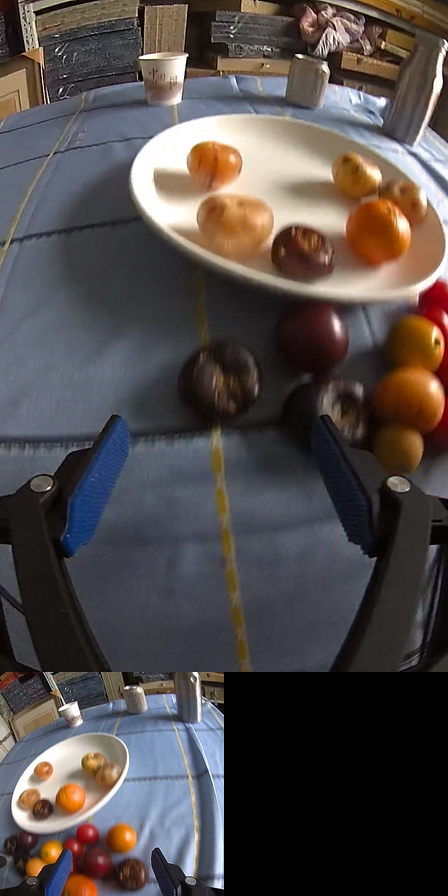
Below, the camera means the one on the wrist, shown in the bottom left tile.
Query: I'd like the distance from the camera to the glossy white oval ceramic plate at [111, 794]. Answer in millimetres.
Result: Its depth is about 208 millimetres.
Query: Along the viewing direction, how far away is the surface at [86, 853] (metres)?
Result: About 0.162 metres.
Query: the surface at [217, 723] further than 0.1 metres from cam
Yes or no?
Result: yes
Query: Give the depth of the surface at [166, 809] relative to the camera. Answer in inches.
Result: Close to 8.2 inches.
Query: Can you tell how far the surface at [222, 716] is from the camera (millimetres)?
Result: Approximately 327 millimetres.
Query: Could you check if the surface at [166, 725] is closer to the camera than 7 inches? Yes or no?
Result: no
